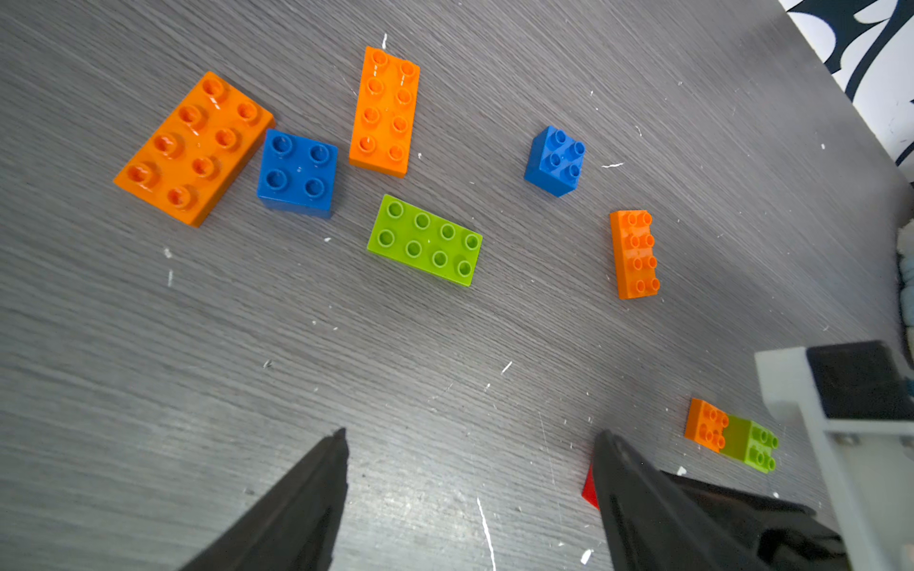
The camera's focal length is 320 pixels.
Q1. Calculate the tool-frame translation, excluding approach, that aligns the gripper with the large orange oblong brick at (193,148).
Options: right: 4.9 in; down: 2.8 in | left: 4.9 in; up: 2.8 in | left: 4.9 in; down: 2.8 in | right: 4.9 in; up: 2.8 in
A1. left: 4.9 in; up: 2.8 in

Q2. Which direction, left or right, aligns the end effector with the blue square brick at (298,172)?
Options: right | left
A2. left

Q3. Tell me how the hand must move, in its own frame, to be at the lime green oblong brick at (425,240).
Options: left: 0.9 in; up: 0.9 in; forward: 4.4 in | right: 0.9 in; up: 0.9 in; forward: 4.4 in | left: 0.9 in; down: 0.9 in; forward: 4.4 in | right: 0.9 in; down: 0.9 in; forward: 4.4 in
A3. left: 0.9 in; up: 0.9 in; forward: 4.4 in

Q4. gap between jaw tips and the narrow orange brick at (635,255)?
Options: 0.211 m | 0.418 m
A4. 0.211 m

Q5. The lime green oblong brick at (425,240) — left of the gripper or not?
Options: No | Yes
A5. Yes

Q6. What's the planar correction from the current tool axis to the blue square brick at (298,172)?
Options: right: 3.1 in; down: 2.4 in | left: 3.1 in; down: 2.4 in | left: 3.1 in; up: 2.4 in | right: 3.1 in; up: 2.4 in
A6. left: 3.1 in; up: 2.4 in

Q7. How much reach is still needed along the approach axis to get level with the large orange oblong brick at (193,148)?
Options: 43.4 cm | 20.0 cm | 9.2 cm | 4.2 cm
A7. 9.2 cm

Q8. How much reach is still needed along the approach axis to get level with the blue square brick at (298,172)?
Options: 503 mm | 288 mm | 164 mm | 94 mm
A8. 94 mm

